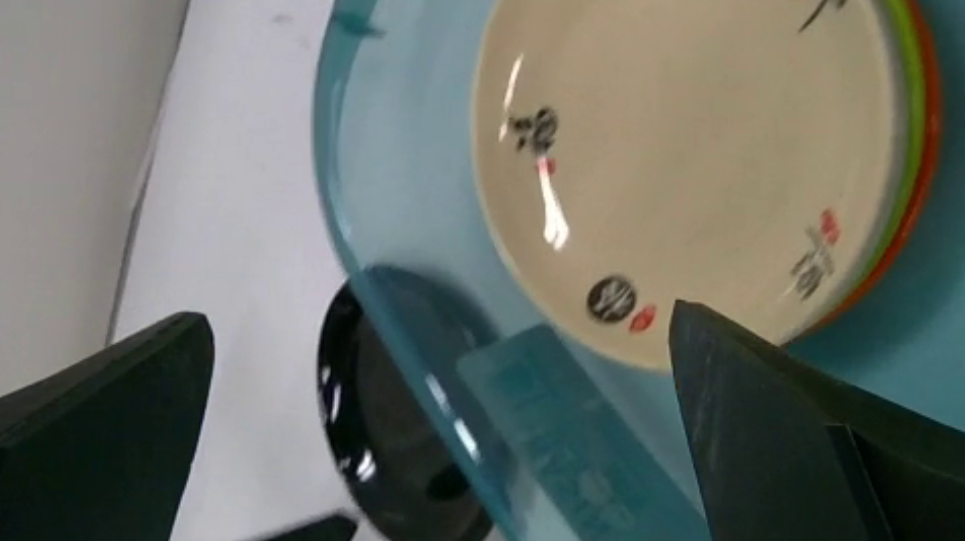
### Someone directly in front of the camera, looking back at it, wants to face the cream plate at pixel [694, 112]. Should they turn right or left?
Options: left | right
left

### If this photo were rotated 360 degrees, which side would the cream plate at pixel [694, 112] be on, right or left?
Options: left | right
right

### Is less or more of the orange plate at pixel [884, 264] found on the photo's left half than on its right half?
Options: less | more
less

